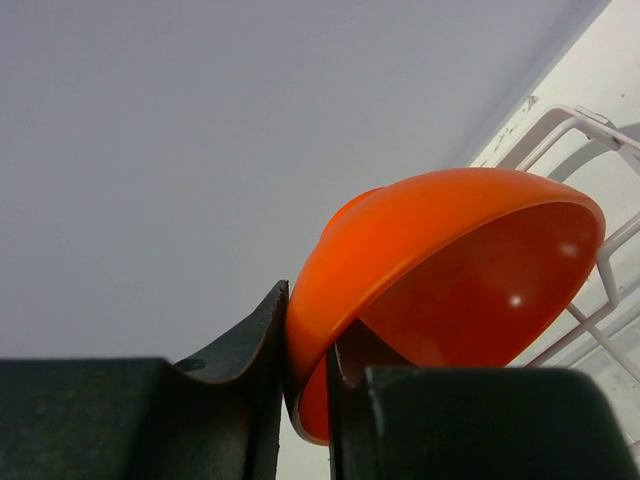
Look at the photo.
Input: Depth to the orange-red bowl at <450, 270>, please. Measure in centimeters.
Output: Looks like 17.0cm.
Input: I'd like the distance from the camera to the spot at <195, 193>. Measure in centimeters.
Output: Approximately 38.3cm.
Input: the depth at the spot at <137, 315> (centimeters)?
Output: 45.3cm.
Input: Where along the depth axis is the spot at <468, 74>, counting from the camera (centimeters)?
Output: Somewhere near 41.3cm.
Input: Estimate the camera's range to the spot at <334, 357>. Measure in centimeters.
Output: Around 8.2cm.
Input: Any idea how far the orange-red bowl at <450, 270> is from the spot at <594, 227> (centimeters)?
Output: Looks like 5.7cm.
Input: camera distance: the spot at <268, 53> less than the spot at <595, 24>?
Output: yes
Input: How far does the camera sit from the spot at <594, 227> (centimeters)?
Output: 12.8cm, roughly.
